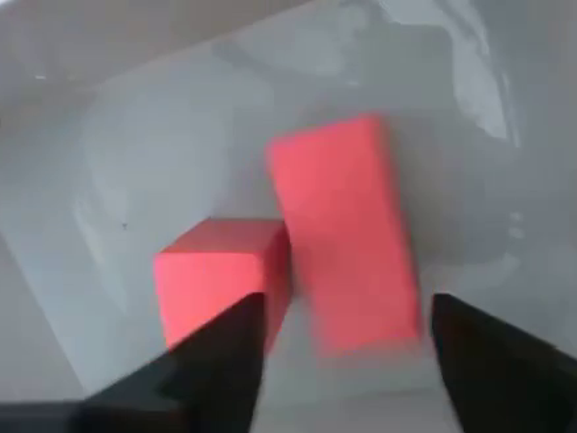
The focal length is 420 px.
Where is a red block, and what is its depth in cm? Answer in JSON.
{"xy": [329, 162], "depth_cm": 10.2}
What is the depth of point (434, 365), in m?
0.142
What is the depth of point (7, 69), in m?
0.100
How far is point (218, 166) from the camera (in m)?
0.134
